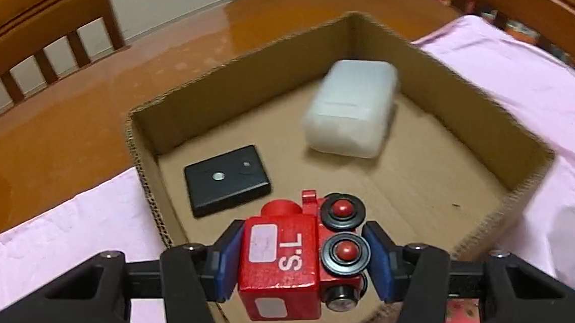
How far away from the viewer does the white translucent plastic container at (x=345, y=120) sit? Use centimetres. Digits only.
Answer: 29.0
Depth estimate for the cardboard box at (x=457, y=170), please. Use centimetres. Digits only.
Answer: 29.5
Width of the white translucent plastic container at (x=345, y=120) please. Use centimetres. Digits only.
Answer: 6.2
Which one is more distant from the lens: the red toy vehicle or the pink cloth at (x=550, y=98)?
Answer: pink cloth
